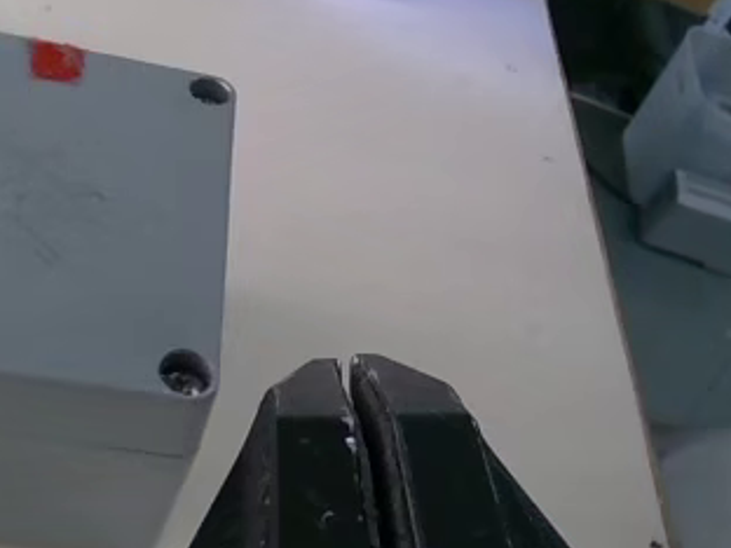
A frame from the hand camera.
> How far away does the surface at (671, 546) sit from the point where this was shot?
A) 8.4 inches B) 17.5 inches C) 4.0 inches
A)
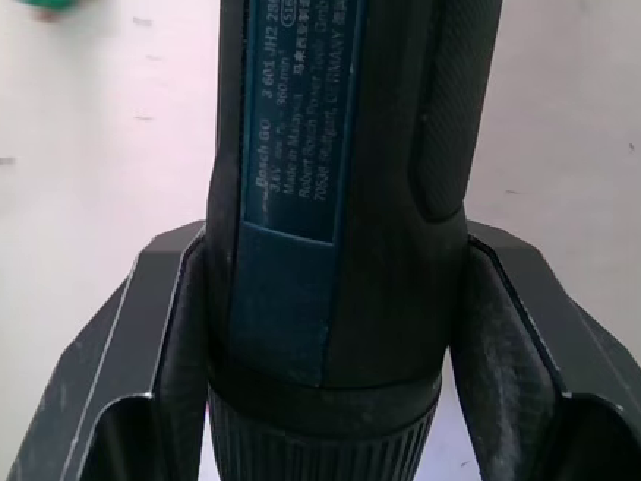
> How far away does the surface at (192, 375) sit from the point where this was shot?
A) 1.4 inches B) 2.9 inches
B)
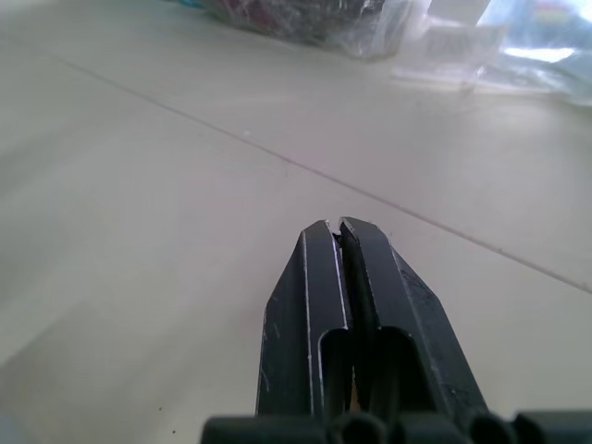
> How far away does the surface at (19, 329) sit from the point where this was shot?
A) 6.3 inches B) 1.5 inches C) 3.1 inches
A)
